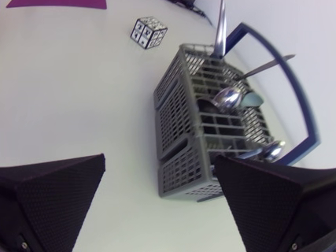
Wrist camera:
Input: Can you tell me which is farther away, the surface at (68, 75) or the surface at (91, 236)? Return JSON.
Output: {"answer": "surface at (68, 75)"}
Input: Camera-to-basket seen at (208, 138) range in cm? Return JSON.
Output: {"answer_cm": 18.5}
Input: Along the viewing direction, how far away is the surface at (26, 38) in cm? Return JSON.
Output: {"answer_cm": 27.0}
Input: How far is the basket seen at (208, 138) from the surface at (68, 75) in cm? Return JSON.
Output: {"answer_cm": 26.7}
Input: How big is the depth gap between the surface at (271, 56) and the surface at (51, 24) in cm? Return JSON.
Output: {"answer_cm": 25.4}
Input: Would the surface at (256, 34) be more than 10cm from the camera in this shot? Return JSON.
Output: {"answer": true}
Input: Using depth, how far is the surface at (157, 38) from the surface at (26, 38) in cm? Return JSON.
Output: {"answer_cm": 32.7}
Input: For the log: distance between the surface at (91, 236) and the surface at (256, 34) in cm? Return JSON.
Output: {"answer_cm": 34.6}
